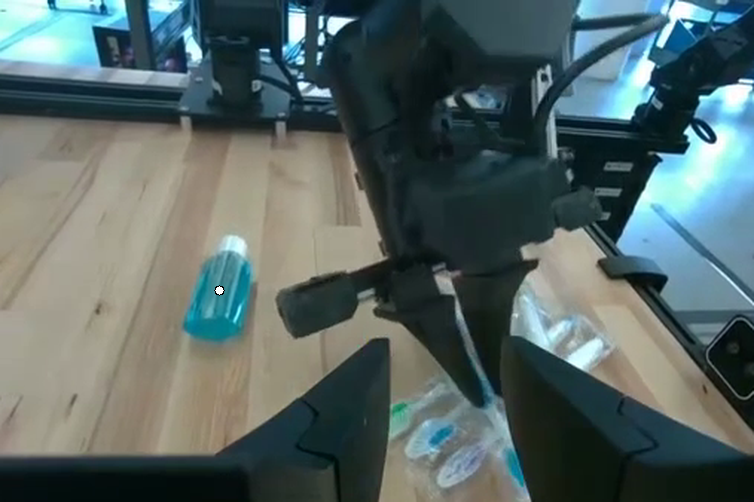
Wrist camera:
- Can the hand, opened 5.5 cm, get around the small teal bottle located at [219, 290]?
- yes
